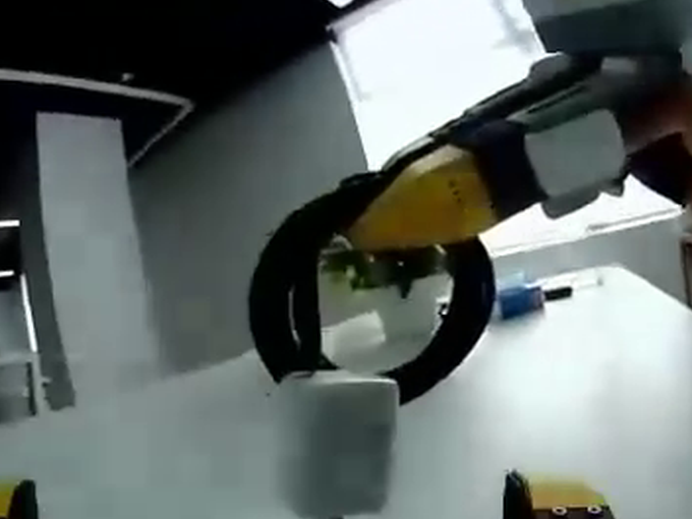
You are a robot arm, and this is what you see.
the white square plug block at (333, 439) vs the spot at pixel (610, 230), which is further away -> The spot at pixel (610, 230)
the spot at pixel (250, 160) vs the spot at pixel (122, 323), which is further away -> The spot at pixel (250, 160)
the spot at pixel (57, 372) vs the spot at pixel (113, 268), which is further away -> The spot at pixel (113, 268)
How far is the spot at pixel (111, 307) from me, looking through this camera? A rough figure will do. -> 240 centimeters
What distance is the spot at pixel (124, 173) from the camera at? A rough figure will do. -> 269 centimeters
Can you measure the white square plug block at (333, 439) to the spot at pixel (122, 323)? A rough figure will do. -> 278 centimeters
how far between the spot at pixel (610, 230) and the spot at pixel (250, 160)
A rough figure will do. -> 242 centimeters
